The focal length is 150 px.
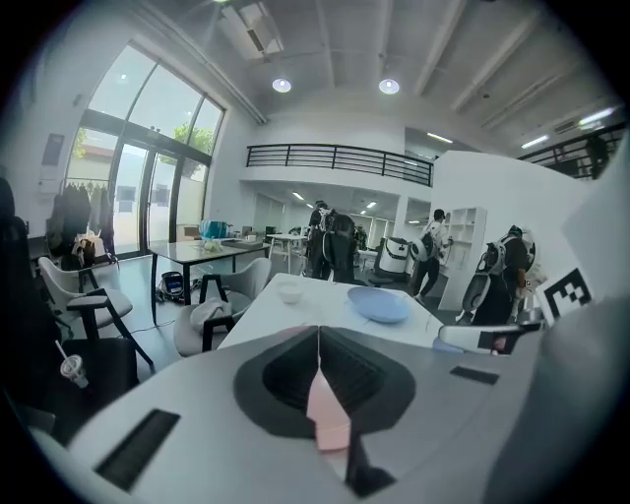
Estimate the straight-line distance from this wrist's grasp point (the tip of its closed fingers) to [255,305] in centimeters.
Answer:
38.7

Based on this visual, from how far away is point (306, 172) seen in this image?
4129 millimetres

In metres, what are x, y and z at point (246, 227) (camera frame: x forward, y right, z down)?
(5.426, -2.688, -1.023)

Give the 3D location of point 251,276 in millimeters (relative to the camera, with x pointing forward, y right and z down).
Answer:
(867, -395, 136)

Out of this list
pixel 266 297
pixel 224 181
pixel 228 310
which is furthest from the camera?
pixel 224 181

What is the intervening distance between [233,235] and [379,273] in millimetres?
4368

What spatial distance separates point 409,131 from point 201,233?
7437 millimetres

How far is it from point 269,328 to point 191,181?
4.657 meters

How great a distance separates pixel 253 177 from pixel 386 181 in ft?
13.699

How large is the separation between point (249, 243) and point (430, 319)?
147.4 cm

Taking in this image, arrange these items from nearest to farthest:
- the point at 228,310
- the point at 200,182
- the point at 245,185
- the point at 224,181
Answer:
the point at 228,310
the point at 200,182
the point at 224,181
the point at 245,185

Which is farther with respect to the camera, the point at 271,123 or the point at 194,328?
the point at 271,123

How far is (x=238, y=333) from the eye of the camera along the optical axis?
0.304m

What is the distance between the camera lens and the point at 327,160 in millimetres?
4105

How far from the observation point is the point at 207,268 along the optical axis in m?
2.516

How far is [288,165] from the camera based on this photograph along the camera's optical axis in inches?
168.25

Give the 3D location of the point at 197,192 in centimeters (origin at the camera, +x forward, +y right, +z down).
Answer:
(329.2, -327.0, -171.0)

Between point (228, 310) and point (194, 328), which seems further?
point (228, 310)

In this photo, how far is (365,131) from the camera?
3.739 metres

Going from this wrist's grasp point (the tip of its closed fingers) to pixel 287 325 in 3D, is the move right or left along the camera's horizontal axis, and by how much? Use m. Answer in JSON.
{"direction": "left", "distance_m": 0.082}

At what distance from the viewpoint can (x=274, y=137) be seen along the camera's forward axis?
4.286 meters

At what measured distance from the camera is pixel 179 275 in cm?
166.1

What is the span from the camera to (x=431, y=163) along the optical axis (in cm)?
340.5

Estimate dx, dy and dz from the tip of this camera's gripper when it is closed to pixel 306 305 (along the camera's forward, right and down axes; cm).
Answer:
(37.7, -3.9, 12.2)

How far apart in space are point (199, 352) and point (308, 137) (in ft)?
18.256

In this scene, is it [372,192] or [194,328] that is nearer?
[194,328]

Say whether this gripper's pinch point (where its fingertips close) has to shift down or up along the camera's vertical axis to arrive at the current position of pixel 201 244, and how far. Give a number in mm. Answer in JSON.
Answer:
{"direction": "up", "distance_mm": 144}
